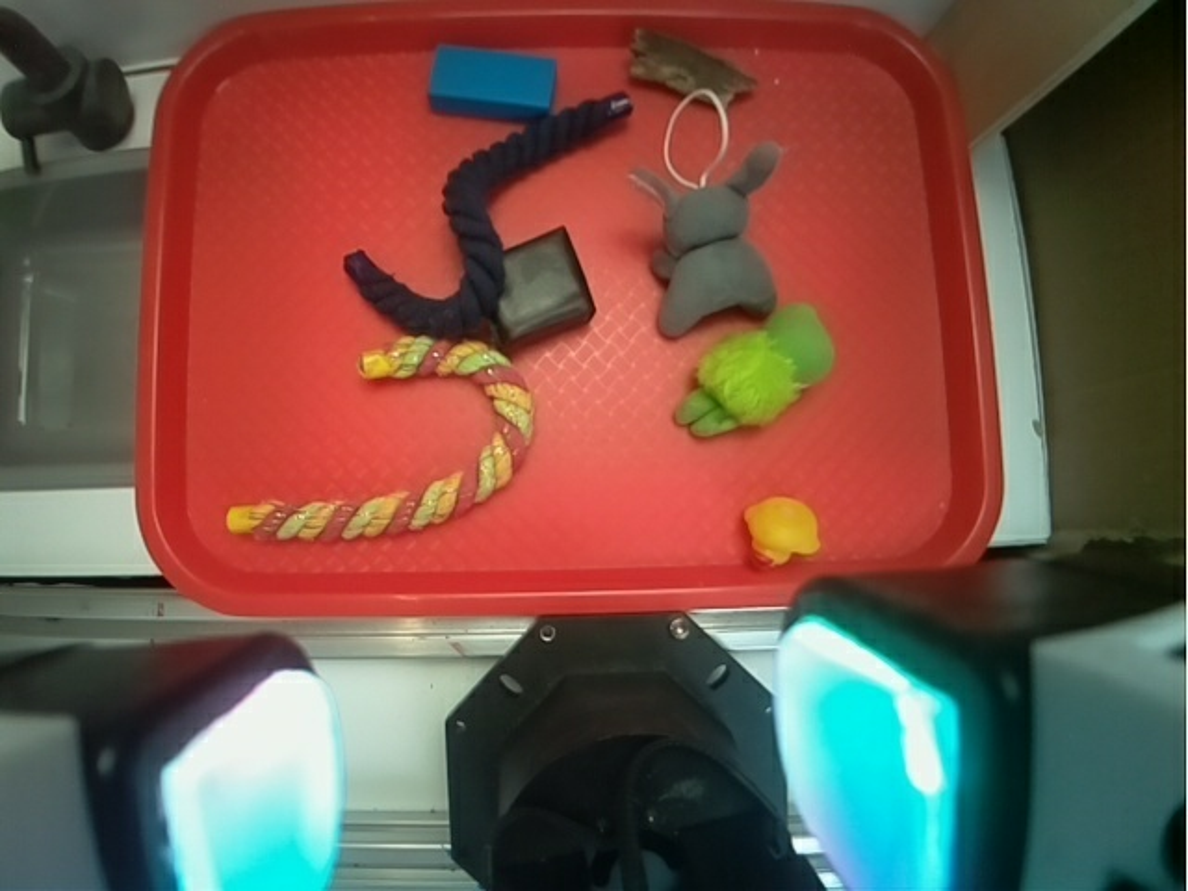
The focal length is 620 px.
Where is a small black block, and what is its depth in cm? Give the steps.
Location: (544, 283)
Edge pixels: (521, 245), (551, 333)
Apparent span = √((551 − 521)² + (333 − 245)²) = 93 px
True span ≈ 4.2 cm
Distance from the camera = focal length × true span / apparent span = 620 × 4.2 / 93 = 28.0 cm
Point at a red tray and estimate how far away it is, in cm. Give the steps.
Location: (557, 591)
Edge pixels: (143, 308), (984, 308)
Apparent span = 984 − 143 = 841 px
True span ≈ 40.1 cm
Distance from the camera = focal length × true span / apparent span = 620 × 40.1 / 841 = 29.6 cm
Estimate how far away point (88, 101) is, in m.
0.282
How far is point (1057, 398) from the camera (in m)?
0.291
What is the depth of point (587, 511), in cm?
28.8
